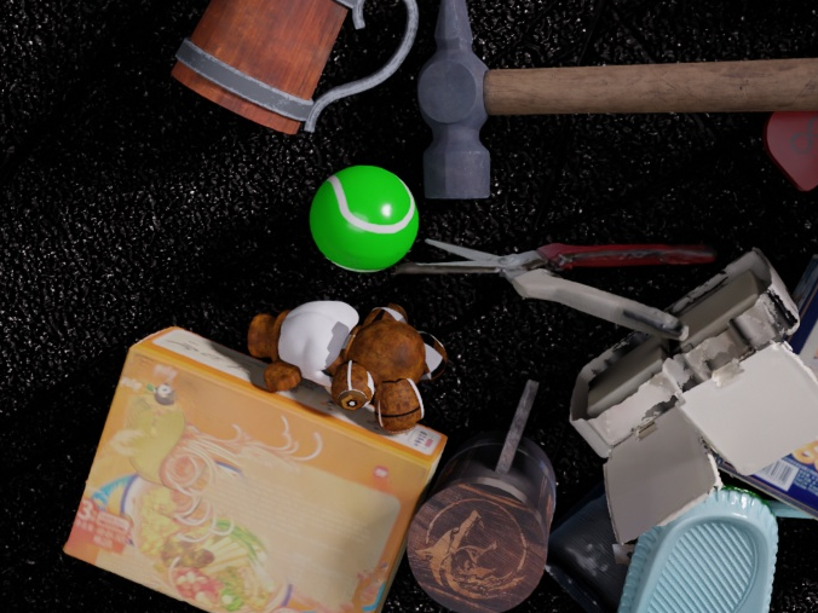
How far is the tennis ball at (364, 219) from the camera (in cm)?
67.6
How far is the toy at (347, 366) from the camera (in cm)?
68.6
